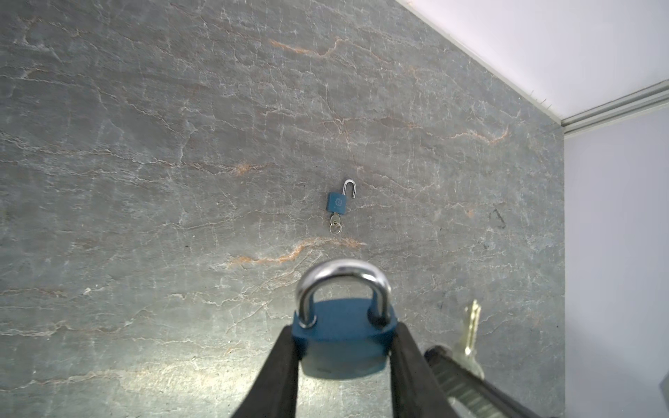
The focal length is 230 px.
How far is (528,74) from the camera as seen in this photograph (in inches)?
20.91

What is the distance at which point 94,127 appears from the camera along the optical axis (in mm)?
230

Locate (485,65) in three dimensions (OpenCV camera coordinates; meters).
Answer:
(0.311, -0.279, 0.498)

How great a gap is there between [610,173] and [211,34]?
0.804m

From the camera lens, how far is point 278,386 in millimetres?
66

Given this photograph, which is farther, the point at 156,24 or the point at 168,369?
the point at 156,24

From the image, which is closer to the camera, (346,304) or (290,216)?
(346,304)

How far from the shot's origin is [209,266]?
0.254 m

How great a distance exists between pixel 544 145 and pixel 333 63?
0.535m

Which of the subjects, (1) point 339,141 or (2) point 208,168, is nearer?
(2) point 208,168

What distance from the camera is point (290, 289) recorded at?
0.284 m

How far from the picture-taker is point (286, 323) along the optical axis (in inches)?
10.91

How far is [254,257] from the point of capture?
0.895ft

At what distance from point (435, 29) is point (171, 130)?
0.477m

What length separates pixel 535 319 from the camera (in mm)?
460

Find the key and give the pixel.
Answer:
(472,326)

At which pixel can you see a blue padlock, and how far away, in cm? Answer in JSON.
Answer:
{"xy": [346, 349], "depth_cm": 8.1}

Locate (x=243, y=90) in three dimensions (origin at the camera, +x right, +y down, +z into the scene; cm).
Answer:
(-11.9, -13.5, 29.2)

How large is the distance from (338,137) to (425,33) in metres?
0.283
